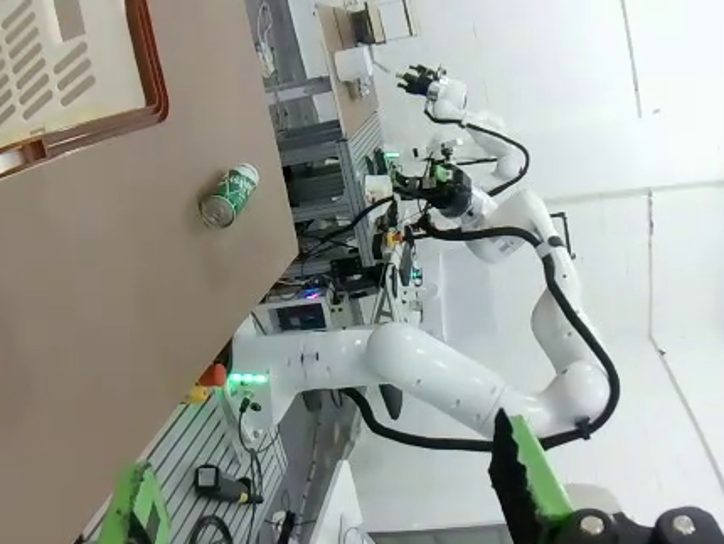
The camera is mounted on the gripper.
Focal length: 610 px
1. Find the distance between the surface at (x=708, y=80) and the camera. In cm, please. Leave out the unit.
397.1
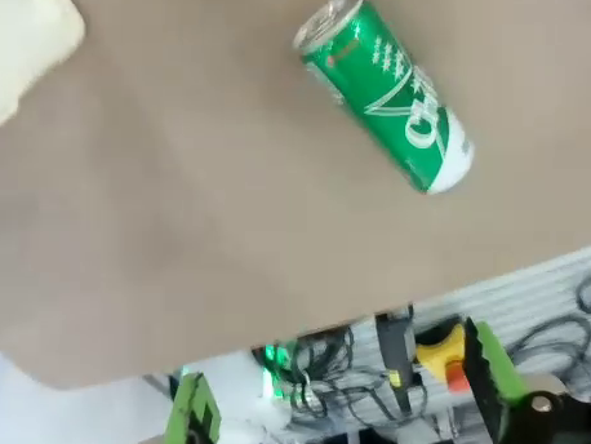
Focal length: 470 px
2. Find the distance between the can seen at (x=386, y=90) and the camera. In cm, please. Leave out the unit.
25.1
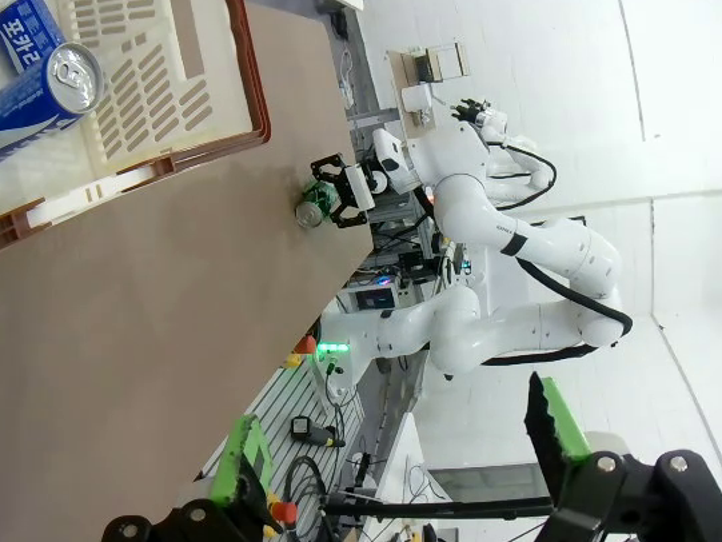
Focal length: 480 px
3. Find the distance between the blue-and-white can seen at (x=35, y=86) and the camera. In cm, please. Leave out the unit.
24.7
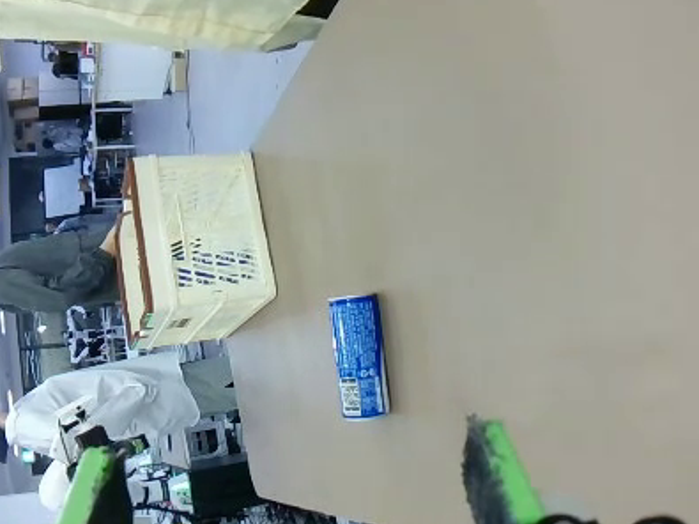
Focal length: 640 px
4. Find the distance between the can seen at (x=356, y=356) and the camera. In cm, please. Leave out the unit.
66.4
